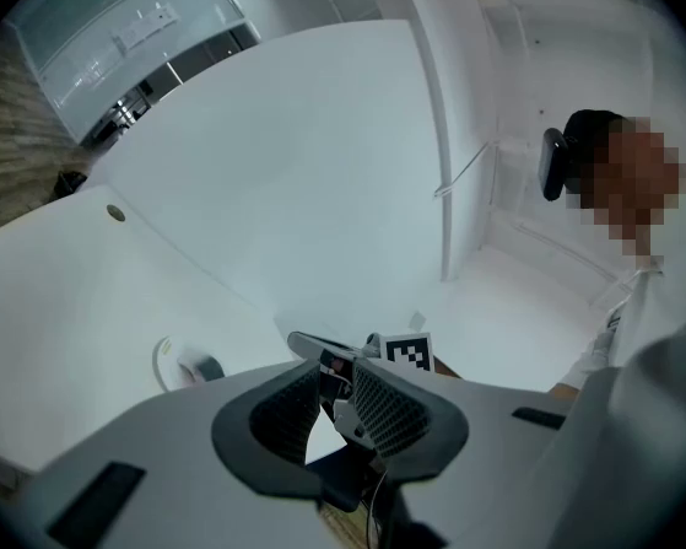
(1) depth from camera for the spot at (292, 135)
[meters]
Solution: 0.507
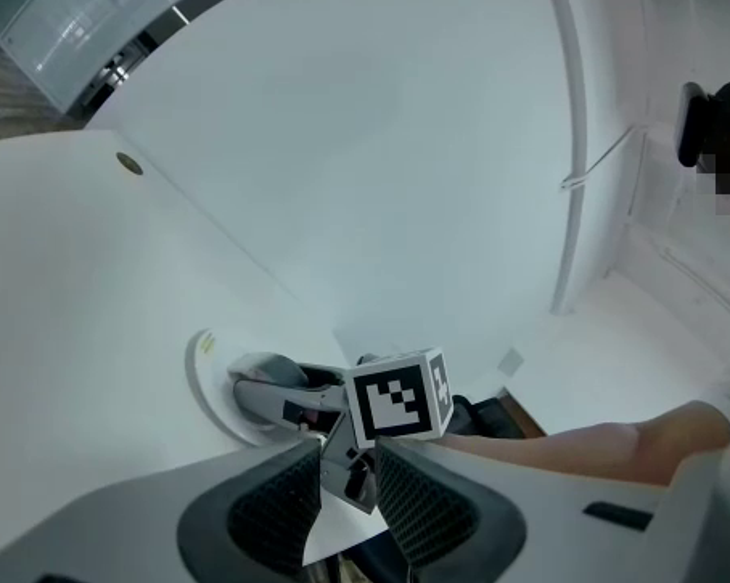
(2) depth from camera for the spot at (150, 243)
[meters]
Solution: 0.250
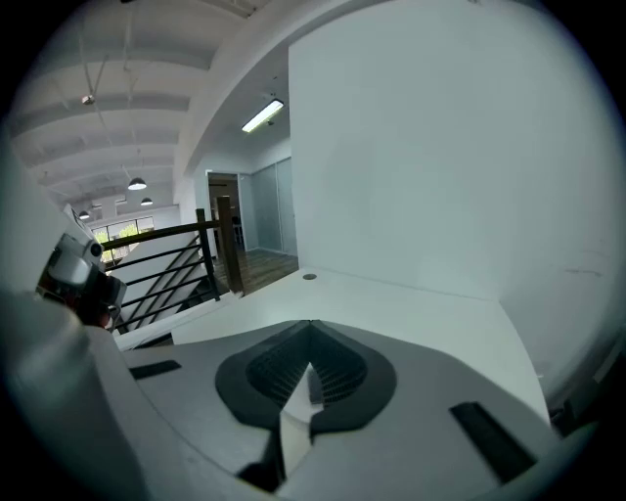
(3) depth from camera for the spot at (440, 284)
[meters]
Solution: 0.397
